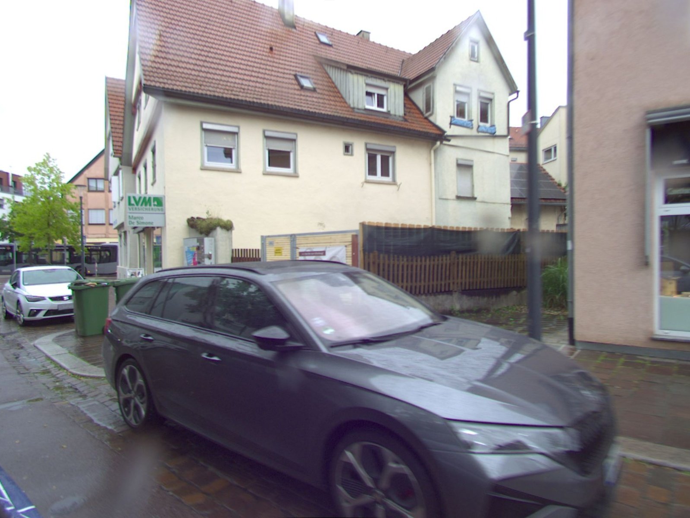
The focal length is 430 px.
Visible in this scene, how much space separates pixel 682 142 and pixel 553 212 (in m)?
23.4

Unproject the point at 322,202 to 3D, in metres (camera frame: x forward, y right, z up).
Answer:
(13.96, -0.74, 1.78)

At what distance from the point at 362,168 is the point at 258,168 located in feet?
12.0

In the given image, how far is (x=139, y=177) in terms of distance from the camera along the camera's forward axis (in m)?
19.2

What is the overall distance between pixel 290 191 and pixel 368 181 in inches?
113

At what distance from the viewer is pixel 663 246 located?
18.0 feet

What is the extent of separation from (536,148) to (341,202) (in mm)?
10453

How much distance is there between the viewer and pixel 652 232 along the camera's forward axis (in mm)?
5444

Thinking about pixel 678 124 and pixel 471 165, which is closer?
pixel 678 124

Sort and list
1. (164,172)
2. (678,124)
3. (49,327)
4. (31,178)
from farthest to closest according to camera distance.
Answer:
1. (31,178)
2. (164,172)
3. (49,327)
4. (678,124)

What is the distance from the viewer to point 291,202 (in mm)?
13450

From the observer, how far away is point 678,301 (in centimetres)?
543

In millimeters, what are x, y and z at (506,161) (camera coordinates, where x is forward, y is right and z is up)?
(18325, 6775, 3994)

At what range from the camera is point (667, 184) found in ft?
17.8

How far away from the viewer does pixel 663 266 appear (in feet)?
18.0

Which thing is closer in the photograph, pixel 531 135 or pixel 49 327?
pixel 531 135

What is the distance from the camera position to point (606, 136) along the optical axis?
5690 mm

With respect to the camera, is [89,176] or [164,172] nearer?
[164,172]

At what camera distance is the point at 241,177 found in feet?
41.5

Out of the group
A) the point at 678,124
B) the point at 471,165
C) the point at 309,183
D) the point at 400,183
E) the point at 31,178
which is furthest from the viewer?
the point at 31,178

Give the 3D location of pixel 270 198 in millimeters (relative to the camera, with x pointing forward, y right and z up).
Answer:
(13100, -2293, 1798)

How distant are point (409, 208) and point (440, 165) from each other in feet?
7.35

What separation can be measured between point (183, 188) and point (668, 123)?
10.7 metres
